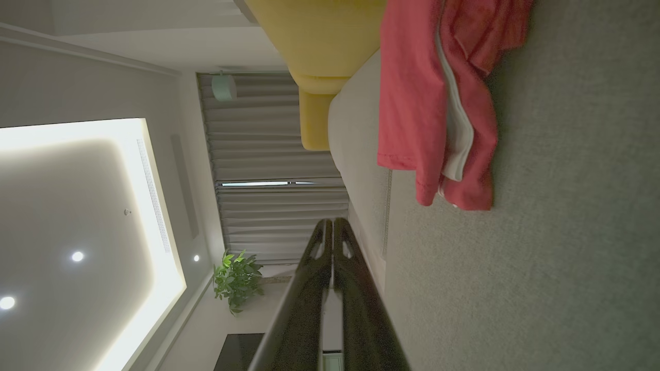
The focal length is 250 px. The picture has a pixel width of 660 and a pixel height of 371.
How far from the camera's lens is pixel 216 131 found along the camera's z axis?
3549 mm

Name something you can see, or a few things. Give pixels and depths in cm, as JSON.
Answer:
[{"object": "garment", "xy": [418, 102], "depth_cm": 16.7}]

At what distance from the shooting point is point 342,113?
4.139 feet

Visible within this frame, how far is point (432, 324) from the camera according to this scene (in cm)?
24.4

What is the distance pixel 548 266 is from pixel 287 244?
4.218 m

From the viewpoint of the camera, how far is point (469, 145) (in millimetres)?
161

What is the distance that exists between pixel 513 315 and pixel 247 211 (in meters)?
4.088

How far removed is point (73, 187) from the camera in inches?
71.11

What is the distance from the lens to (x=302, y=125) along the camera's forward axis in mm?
2747

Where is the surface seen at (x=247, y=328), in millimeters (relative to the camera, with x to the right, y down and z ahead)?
(-1012, 1496, 3067)

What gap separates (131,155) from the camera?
241.7 centimetres

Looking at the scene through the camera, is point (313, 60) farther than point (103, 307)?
No

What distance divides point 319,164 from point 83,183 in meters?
2.615

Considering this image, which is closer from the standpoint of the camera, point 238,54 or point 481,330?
point 481,330

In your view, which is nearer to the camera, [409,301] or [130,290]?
[409,301]

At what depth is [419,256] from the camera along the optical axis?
27.4cm

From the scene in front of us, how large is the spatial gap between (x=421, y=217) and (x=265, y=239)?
4107mm

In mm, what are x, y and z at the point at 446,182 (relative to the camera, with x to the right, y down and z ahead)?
(85, -17, 186)
